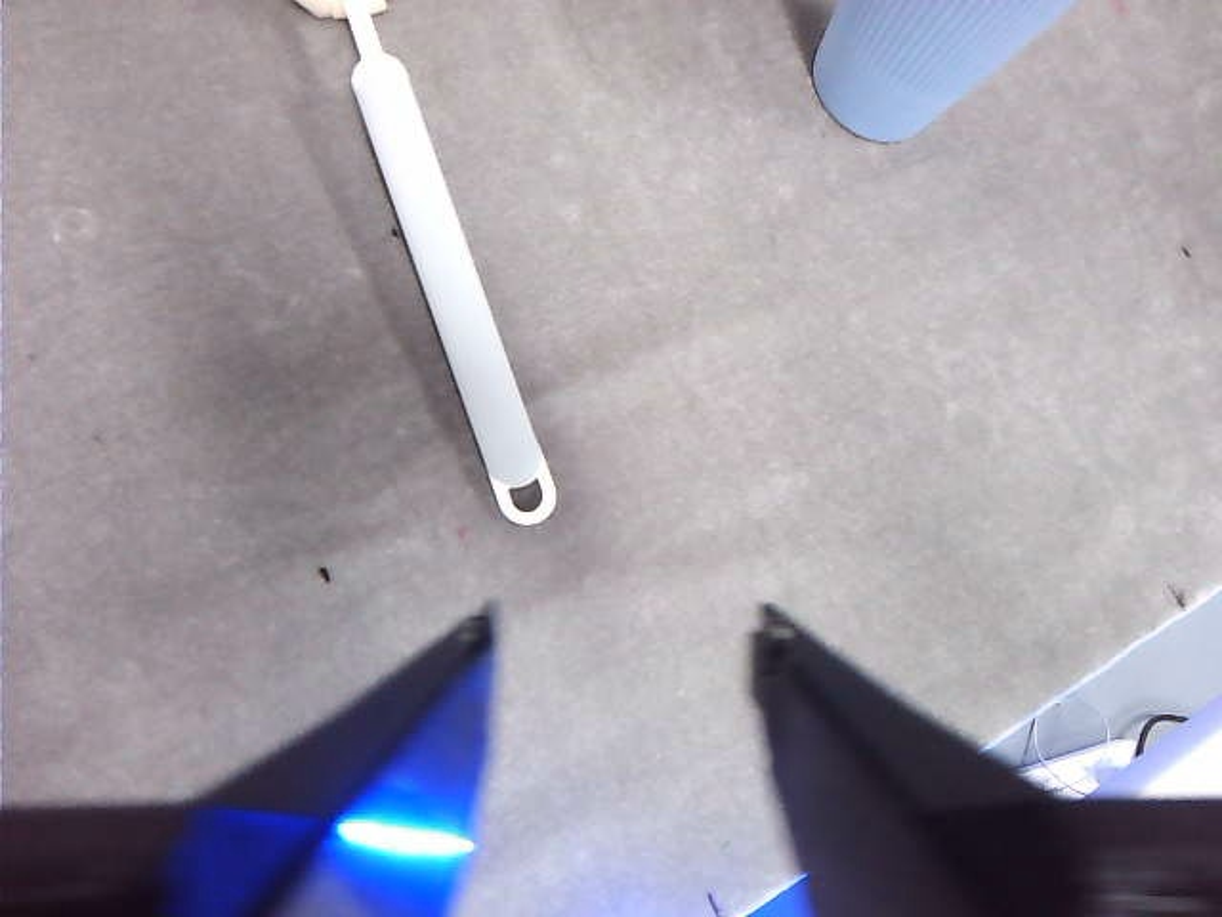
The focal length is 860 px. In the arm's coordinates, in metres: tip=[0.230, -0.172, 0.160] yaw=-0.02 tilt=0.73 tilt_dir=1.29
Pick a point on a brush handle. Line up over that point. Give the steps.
Brush handle: at (516, 463)
Where the gripper would land: (519, 702)
Error right in the picture ≈ -0.004 m
Error up in the picture ≈ 0.075 m
Picture right, in the arm's axes = (cos(yaw), sin(yaw)) = (cos(-0.02), sin(-0.02)) = (1.000, -0.020)
Picture up, in the arm's axes = (-sin(yaw), cos(yaw)) = (0.020, 1.000)
Move = error right × picture right + error up × picture up = -0.004 × (1.000, -0.020) + 0.075 × (0.020, 1.000) = (-0.003, 0.075) m
New position = tip + move = (0.230, -0.172) + (-0.003, 0.075) = (0.227, -0.097) m
Distance to move = √((-0.003)² + 0.075²) = 0.075 m
Lined up before moving (within 0.02 m)? 0.075 ≥ 0.02, so no
